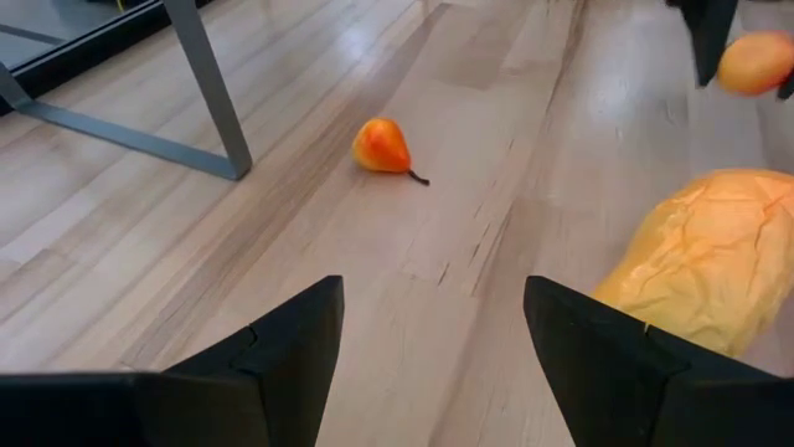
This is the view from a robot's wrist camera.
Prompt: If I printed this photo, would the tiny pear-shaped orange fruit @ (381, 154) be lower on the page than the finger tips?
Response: No.

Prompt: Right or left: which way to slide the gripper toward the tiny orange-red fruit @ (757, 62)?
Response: right

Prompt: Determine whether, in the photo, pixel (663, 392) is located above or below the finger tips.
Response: Pixel (663, 392) appears below the finger tips in the photo.

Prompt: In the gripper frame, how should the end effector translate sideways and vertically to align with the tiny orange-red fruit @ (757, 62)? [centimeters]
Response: Go 16.4cm to the right and 6.5cm up.

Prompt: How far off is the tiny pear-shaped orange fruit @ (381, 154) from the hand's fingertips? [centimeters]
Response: Approximately 14.3cm.

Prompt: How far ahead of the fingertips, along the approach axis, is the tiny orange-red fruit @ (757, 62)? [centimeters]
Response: Around 11.4cm to go.

